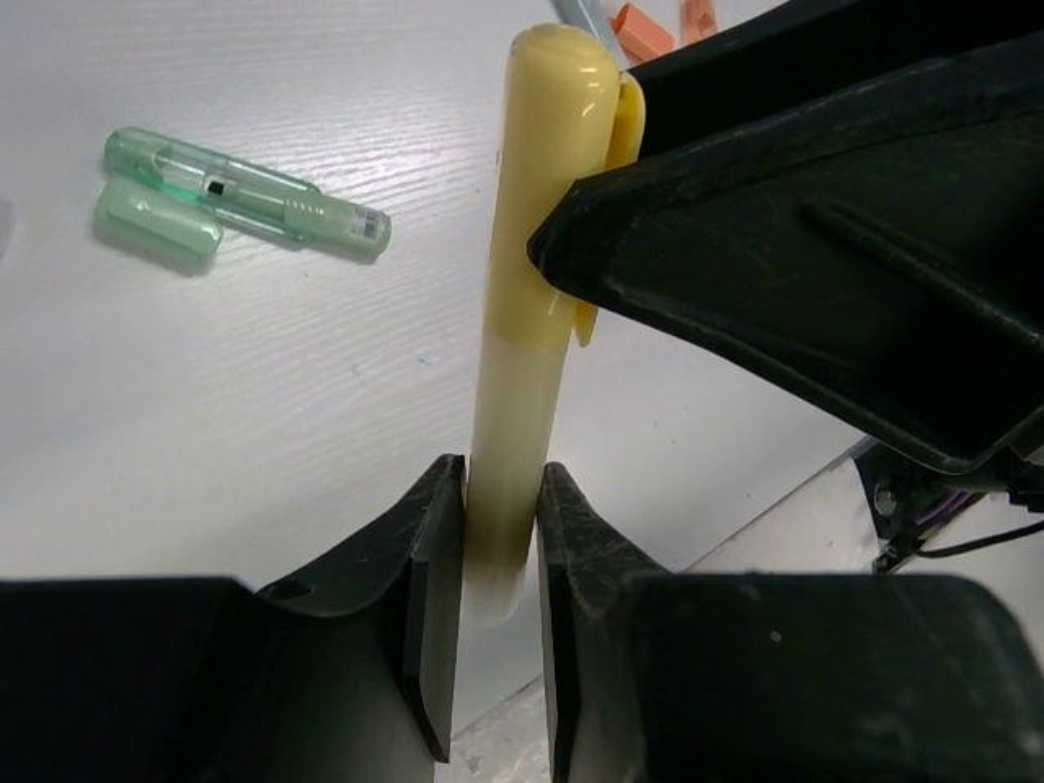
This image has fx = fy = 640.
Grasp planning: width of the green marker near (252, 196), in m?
0.03 m.
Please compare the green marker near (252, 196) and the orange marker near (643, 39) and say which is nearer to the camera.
The green marker.
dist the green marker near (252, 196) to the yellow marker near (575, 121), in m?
0.24 m.
